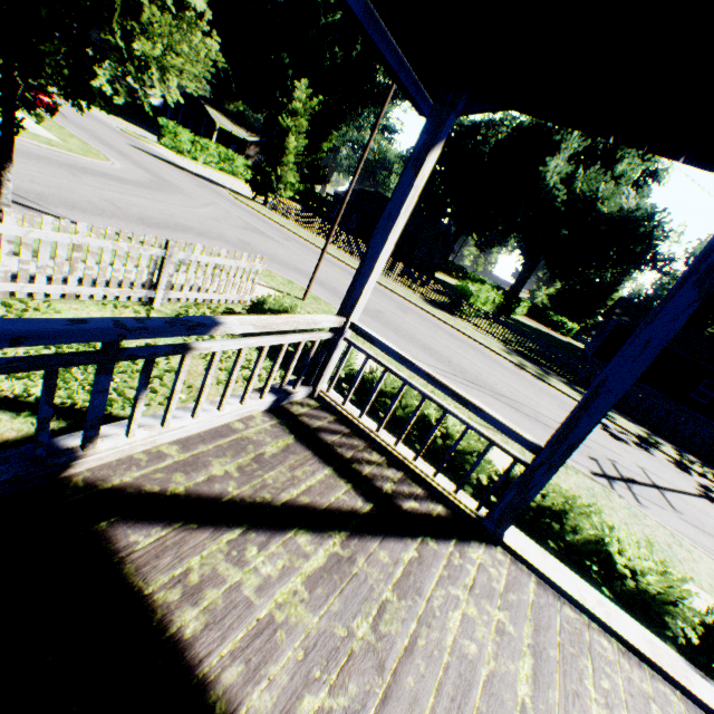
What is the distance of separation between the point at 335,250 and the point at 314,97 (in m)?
37.6

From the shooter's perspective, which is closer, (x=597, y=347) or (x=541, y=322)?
(x=597, y=347)

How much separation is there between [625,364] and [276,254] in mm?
14267

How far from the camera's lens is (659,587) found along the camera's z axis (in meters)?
4.95

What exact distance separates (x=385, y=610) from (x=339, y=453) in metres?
1.50

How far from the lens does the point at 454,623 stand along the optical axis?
8.40 ft

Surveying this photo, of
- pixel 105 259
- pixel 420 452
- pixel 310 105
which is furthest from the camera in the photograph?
pixel 310 105

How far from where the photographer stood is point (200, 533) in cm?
231

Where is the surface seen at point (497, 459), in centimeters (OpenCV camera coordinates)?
(286, 209, 730)

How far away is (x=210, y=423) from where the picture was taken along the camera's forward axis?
123 inches

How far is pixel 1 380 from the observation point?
12.5 feet

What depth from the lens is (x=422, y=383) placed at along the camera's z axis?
363 inches

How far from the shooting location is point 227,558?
7.37ft

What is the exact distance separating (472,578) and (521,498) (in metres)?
0.85

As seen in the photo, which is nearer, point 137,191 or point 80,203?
point 80,203

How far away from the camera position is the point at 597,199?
97.1 feet

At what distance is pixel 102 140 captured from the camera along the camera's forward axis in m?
21.8

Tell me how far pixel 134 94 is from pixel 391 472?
79442mm

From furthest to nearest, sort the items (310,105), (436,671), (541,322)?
(541,322) → (310,105) → (436,671)

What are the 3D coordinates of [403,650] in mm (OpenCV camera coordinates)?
(289, 1837, 2230)

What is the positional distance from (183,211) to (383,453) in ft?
48.3

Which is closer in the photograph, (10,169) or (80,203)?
(10,169)

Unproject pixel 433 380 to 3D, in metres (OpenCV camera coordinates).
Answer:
(0.79, 0.25, 3.69)
